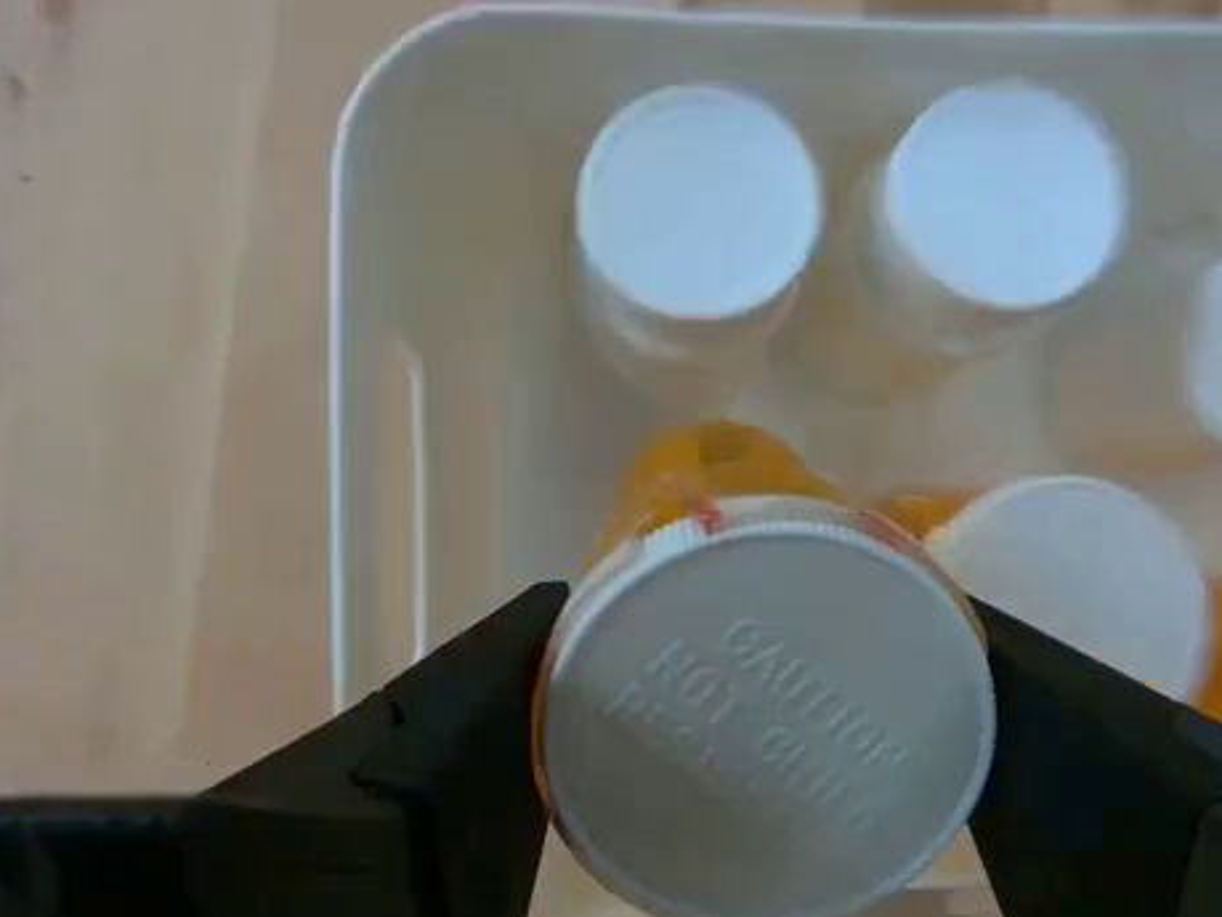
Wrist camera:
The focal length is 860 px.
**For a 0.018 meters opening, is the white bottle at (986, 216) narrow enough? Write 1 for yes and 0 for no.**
0

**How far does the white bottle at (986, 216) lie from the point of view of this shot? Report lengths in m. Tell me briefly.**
Somewhere near 0.133 meters.

